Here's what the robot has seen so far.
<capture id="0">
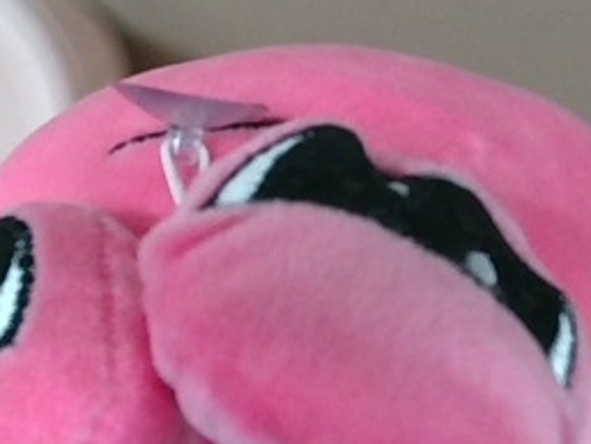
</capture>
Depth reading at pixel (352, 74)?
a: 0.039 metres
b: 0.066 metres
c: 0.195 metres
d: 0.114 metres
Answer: c: 0.195 metres
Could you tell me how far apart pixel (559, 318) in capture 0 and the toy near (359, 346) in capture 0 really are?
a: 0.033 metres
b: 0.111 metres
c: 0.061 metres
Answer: a: 0.033 metres
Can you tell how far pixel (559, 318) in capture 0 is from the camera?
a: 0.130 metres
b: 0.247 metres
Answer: a: 0.130 metres
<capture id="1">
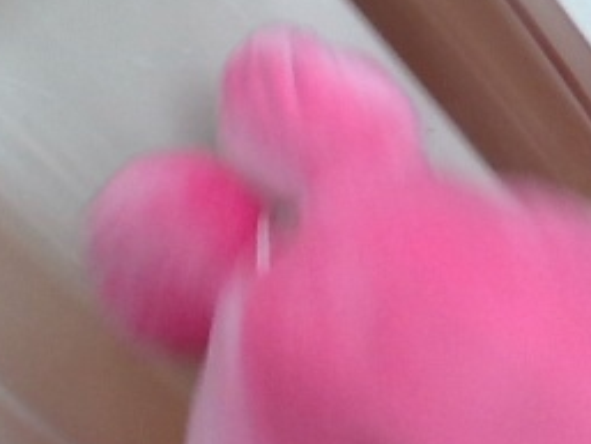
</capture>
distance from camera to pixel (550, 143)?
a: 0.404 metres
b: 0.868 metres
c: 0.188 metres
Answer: a: 0.404 metres
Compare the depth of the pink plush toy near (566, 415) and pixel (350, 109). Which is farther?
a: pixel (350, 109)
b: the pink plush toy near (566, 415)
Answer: a: pixel (350, 109)
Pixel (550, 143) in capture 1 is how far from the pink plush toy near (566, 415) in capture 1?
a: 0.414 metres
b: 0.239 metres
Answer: b: 0.239 metres
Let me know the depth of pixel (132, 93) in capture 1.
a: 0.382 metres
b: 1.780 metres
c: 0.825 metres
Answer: a: 0.382 metres
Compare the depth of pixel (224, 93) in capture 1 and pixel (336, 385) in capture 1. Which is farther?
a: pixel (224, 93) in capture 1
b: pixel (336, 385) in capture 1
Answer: a: pixel (224, 93) in capture 1
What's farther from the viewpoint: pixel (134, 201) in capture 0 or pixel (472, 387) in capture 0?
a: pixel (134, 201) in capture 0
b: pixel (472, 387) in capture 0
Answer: a: pixel (134, 201) in capture 0
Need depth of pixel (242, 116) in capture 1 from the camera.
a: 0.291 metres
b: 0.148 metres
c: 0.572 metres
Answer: a: 0.291 metres
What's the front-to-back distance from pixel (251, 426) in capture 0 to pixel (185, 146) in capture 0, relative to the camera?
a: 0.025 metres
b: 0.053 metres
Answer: b: 0.053 metres
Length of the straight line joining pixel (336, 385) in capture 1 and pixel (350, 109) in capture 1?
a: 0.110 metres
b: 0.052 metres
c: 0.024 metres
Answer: a: 0.110 metres
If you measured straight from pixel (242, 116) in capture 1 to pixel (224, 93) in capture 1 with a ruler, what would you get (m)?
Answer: 0.015 metres
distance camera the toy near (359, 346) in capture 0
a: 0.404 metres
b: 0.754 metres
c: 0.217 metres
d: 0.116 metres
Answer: d: 0.116 metres
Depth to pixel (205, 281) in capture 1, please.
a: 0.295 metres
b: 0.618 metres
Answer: a: 0.295 metres
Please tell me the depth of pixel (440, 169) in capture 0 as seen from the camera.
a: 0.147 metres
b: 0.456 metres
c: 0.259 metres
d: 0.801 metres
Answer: a: 0.147 metres
